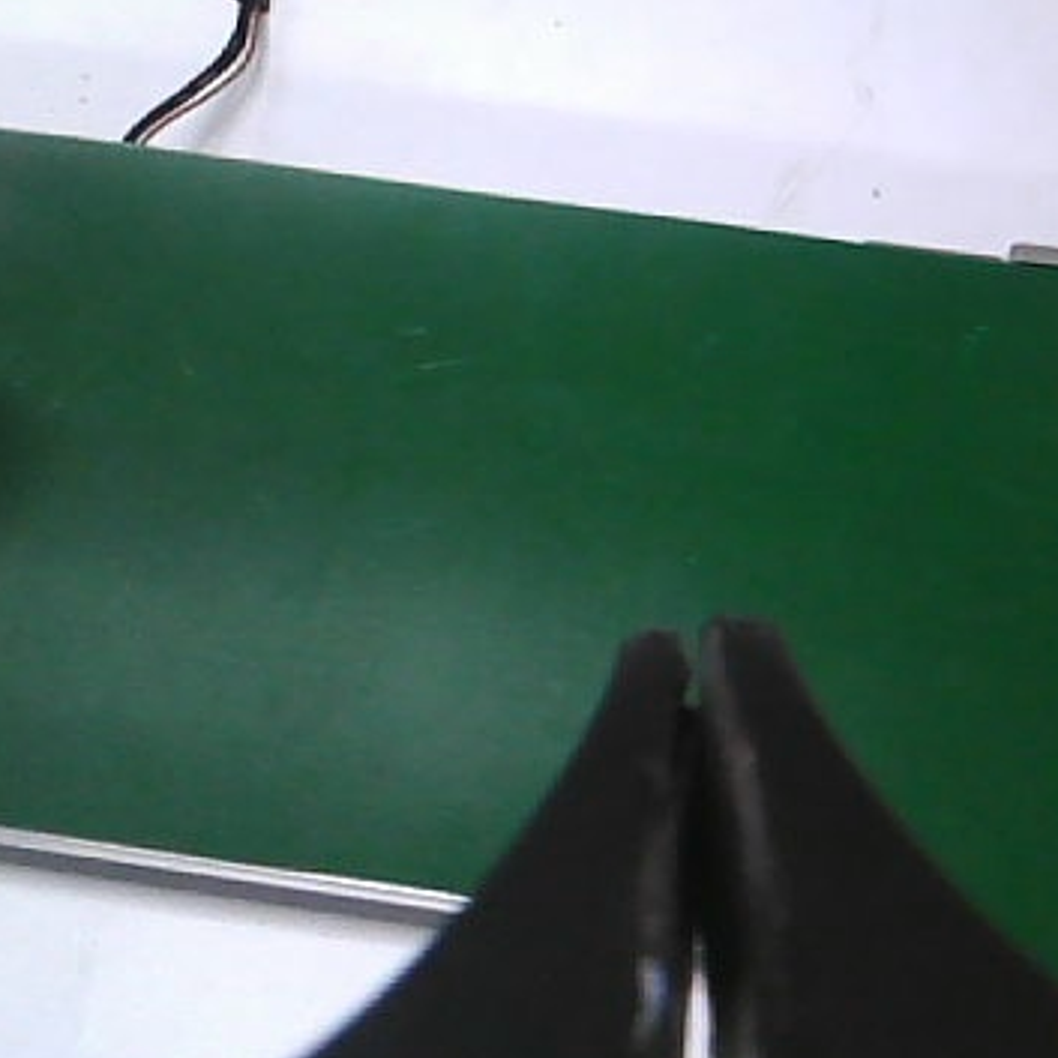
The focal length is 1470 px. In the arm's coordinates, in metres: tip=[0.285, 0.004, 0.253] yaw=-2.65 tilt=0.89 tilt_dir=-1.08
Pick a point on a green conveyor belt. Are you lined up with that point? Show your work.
Green conveyor belt: pixel (259, 540)
Spot straight below the gripper: (732, 1007)
Offset right in the picture ~ -0.092 m
Offset up in the picture ~ 0.086 m
Picture right, in the arm's axes = (cos(yaw), sin(yaw)) = (cos(-2.65), sin(-2.65)) = (-0.882, -0.472)
Picture up, in the arm's axes = (-sin(yaw), cos(yaw)) = (0.472, -0.882)
Move = offset right * picture right + offset up * picture up = -0.092 * (-0.882, -0.472) + 0.086 * (0.472, -0.882) = (0.122, -0.032) m
New position = tip + move = (0.285, 0.004) + (0.122, -0.032) = (0.407, -0.028) m
Distance to move = sqrt(0.122**2 + (-0.032)**2) = 0.126 m
Lined up (within 0.02 m)? 0.126 >= 0.02, so no
